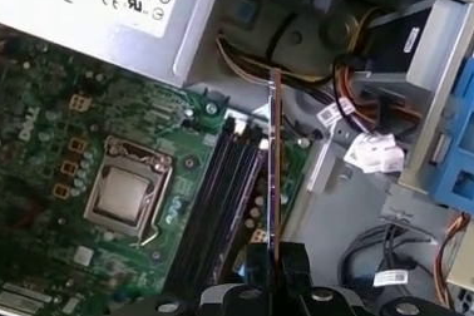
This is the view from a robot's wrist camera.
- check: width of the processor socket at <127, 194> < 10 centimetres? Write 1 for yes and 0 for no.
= 1
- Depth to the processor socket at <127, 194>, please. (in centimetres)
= 36.6
